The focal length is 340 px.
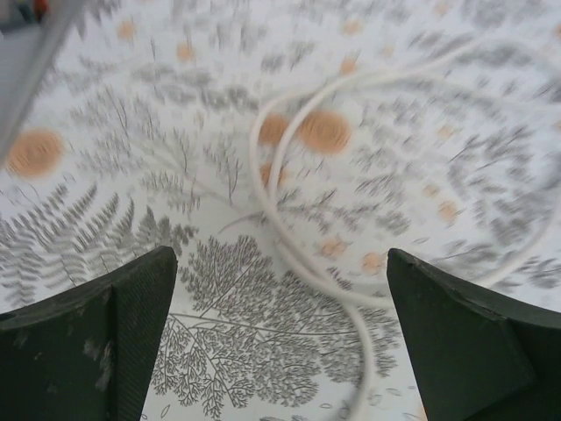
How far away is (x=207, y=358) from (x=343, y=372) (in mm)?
83

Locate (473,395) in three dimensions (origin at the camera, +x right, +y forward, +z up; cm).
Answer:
(4.7, 8.1, -4.4)

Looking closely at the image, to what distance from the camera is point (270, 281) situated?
0.737 feet

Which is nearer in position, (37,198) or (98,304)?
(98,304)

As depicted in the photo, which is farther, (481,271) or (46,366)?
(481,271)

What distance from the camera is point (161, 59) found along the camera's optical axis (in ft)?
0.944

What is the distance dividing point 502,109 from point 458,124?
43 mm

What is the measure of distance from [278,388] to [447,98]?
0.254 meters

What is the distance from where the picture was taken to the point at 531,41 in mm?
305

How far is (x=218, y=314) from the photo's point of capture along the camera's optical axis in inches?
8.53

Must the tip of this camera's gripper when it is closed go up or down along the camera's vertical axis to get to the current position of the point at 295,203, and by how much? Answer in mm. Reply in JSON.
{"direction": "up", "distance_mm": 24}

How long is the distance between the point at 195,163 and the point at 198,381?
14.6 centimetres

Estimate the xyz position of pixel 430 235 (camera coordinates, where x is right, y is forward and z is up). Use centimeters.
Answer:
(10.7, 23.8, -1.7)

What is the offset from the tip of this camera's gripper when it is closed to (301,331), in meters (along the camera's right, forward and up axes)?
(0.014, 0.065, -0.056)

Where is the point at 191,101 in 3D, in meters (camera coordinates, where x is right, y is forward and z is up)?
(-0.068, 0.273, 0.088)

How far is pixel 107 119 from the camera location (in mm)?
265

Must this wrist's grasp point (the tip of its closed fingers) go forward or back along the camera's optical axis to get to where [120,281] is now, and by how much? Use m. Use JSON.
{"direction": "back", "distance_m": 0.047}

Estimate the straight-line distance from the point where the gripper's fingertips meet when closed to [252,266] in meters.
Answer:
0.082

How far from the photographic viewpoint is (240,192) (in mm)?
245

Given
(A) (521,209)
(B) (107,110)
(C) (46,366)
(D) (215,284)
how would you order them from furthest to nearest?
(B) (107,110)
(A) (521,209)
(D) (215,284)
(C) (46,366)

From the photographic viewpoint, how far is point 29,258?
226mm

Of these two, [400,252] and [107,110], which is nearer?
[400,252]

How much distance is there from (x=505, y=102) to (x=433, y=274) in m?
0.247

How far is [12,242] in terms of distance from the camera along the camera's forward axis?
23.0cm

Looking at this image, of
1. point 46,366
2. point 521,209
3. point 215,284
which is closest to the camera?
point 46,366

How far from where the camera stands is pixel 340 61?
291mm

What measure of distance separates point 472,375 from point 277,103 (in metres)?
0.235
